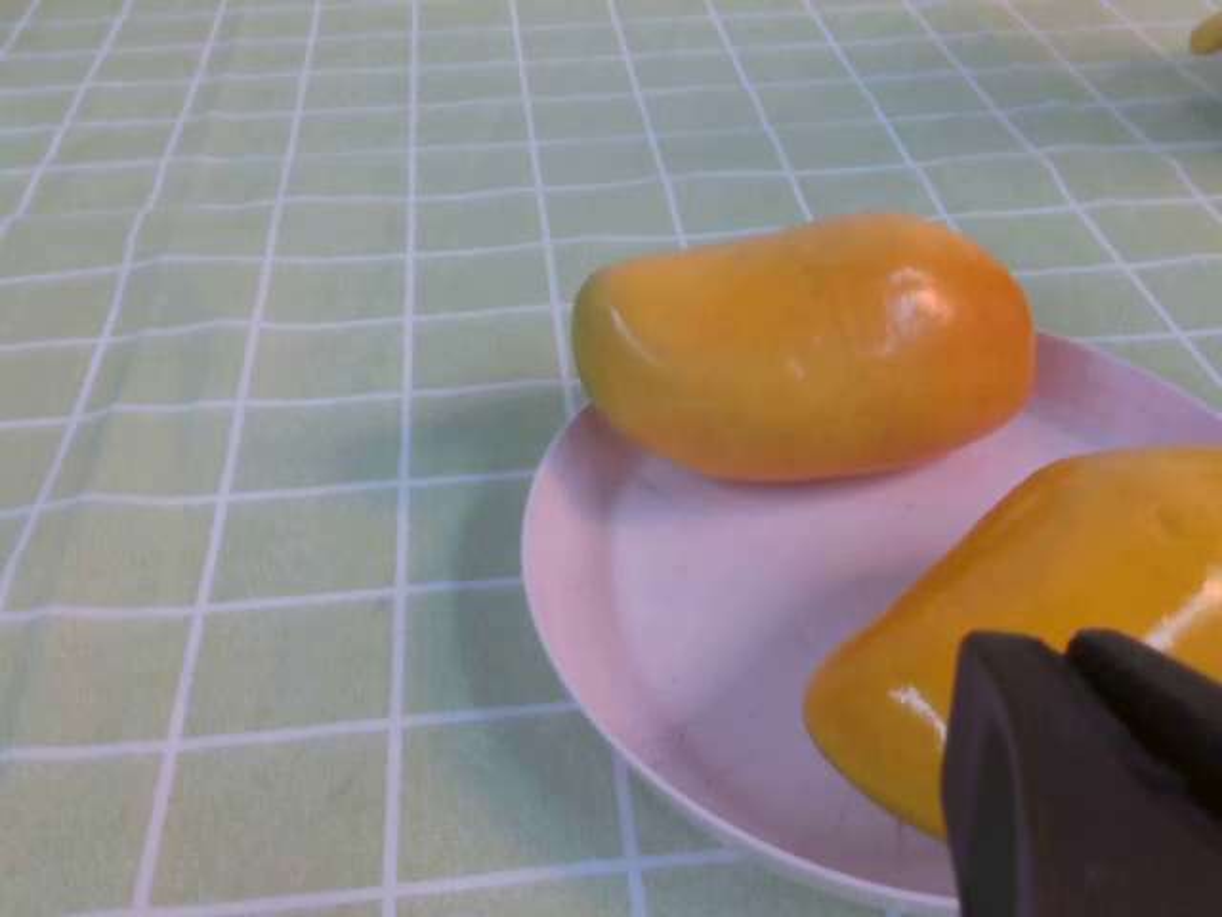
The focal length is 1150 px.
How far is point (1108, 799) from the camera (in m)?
0.079
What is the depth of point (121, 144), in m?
0.471
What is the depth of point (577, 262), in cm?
39.7
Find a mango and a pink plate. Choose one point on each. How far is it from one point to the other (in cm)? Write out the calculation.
Mango: pixel (863, 342), depth ≈ 26.5 cm
Pink plate: pixel (694, 597), depth ≈ 27.9 cm
Offset across the image ≈ 7.1 cm
Depth offset = 27.9 − 26.5 = 1.4 cm
Distance = √(offset across the image² + depth offset²) = √(7.1² + 1.4²) = 7.2 cm
